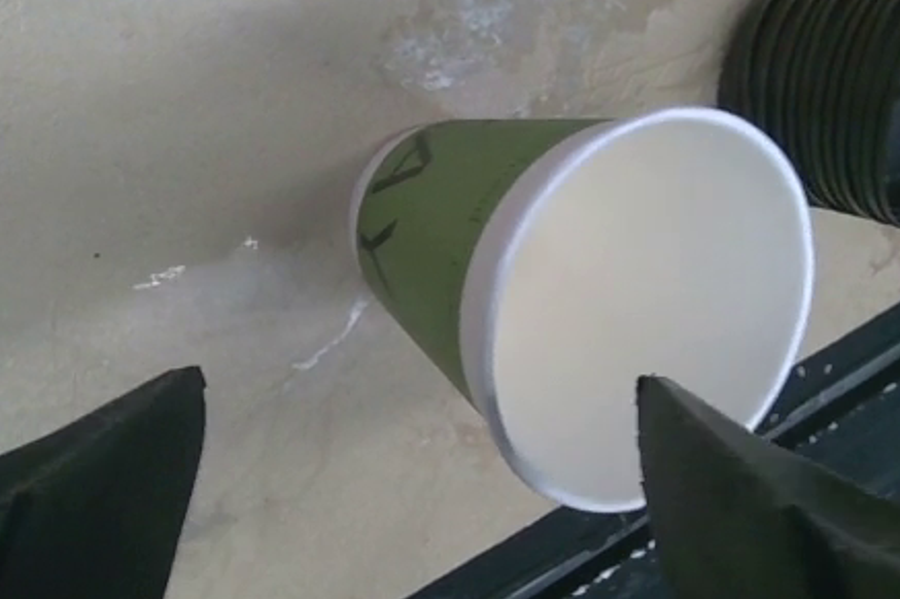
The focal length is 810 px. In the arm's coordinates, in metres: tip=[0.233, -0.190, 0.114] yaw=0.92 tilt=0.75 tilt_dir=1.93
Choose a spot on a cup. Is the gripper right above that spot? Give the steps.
Cup: at (639, 268)
Going straight down, the gripper lands at: (273, 265)
Gap right in the image ≈ 0.084 m
Gap up in the image ≈ 0.005 m
Image right, in the arm's axes = (cos(yaw), sin(yaw)) = (cos(0.92), sin(0.92)) = (0.606, 0.796)
Image up, in the arm's axes = (-sin(yaw), cos(yaw)) = (-0.796, 0.606)
Move = gap right × image right + gap up × image up = 0.084 × (0.606, 0.796) + 0.005 × (-0.796, 0.606) = (0.047, 0.070) m
New position = tip + move = (0.233, -0.190) + (0.047, 0.070) = (0.280, -0.120) m
Distance to move = √(0.047² + 0.070²) = 0.084 m
Lined up (within 0.02 m)? 0.084 ≥ 0.02, so no
